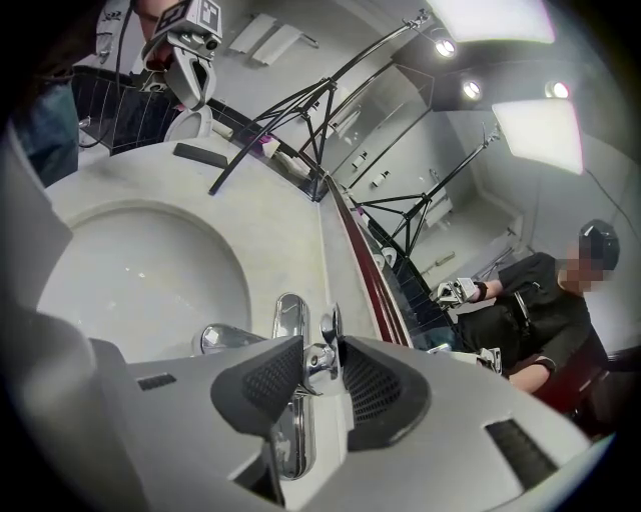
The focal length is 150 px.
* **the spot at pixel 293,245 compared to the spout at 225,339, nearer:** The spout at 225,339.
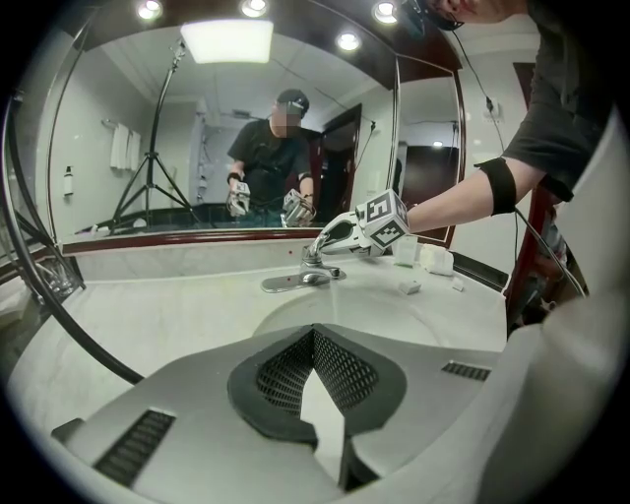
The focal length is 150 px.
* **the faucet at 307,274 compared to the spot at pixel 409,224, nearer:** The spot at pixel 409,224.
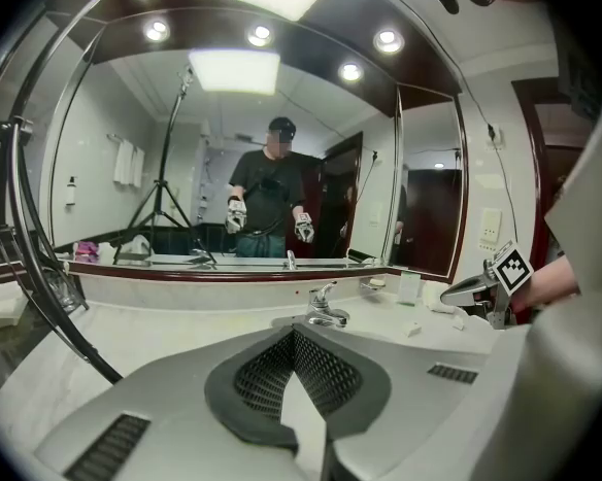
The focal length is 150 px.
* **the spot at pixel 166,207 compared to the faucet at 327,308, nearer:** The faucet at 327,308.
